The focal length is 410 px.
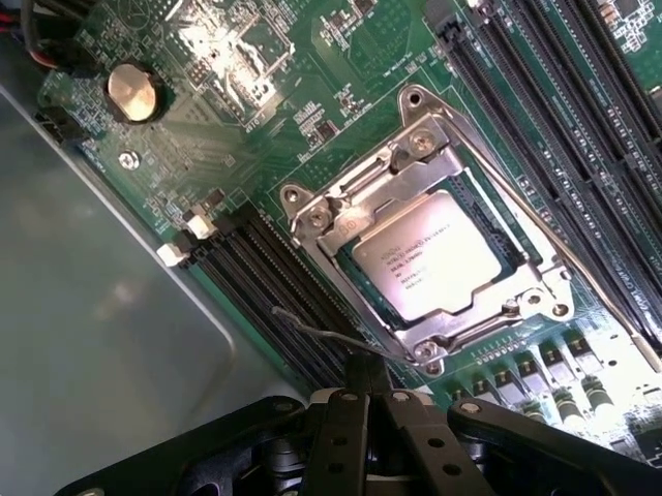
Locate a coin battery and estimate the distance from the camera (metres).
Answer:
(131,91), 0.147 metres

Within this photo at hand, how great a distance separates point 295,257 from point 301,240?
0.037 feet

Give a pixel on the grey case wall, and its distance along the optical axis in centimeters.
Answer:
[93,311], 14.0 centimeters

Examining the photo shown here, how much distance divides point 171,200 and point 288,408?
106 millimetres

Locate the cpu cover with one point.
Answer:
[337,212]

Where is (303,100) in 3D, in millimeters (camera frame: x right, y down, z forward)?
(-9, -53, 141)

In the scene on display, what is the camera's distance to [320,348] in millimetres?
180

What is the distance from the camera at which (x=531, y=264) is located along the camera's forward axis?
140 mm

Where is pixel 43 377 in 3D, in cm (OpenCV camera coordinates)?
(-8.3, 3.6, 11.7)

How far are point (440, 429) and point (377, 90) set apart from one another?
0.103 meters

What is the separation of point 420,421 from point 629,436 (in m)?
0.130

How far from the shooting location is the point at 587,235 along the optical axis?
5.21 inches

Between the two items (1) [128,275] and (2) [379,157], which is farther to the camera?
(1) [128,275]

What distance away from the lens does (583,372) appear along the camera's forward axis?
0.502 ft

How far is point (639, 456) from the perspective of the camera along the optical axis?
0.169 meters

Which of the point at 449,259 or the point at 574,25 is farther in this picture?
the point at 449,259

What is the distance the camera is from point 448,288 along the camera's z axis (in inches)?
5.87

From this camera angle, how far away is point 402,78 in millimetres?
131

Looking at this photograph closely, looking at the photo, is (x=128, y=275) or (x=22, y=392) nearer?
(x=22, y=392)

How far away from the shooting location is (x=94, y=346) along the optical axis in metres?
0.134
